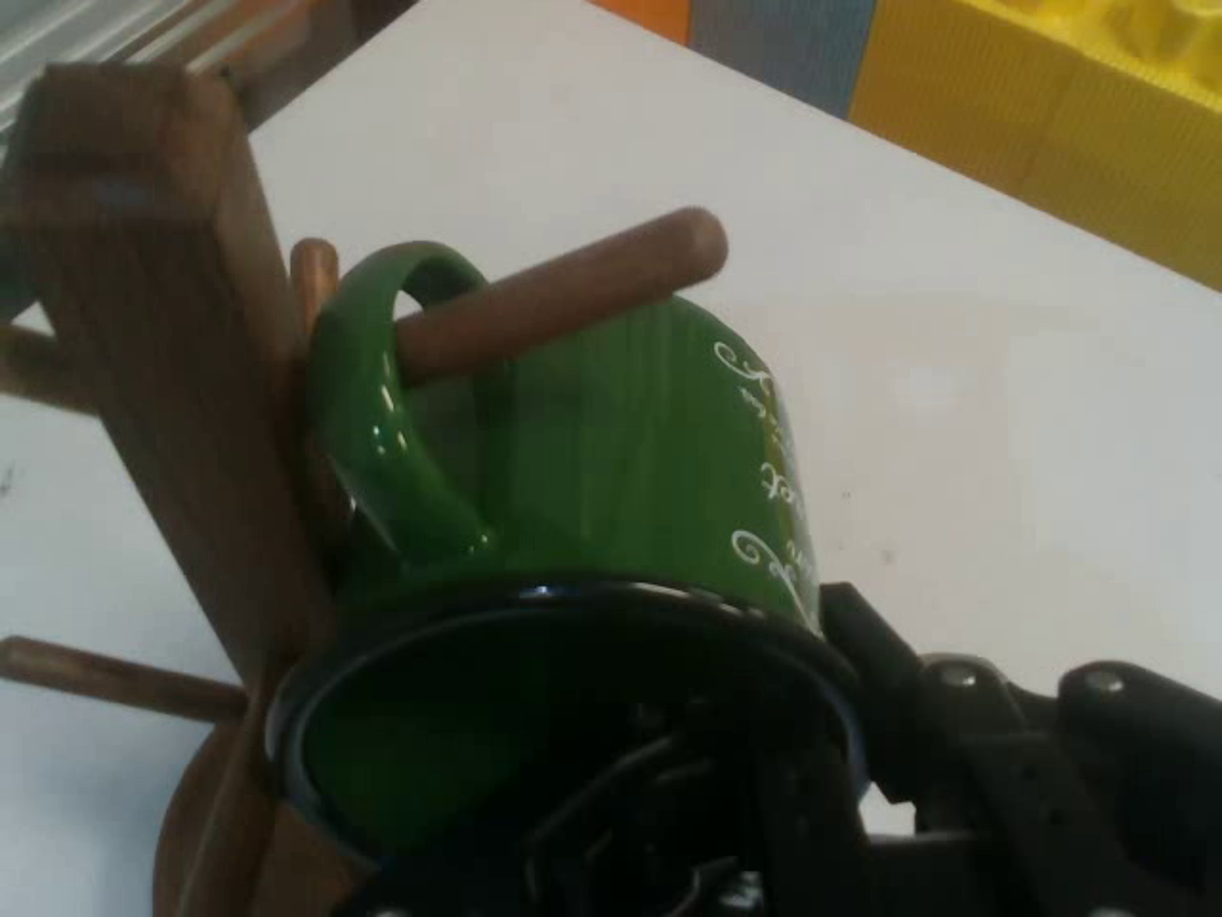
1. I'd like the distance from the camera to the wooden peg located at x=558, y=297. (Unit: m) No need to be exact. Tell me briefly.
It's roughly 0.14 m from the lens.
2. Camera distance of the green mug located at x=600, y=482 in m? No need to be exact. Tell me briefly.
Roughly 0.15 m.
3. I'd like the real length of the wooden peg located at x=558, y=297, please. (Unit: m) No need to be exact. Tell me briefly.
0.04 m end to end.
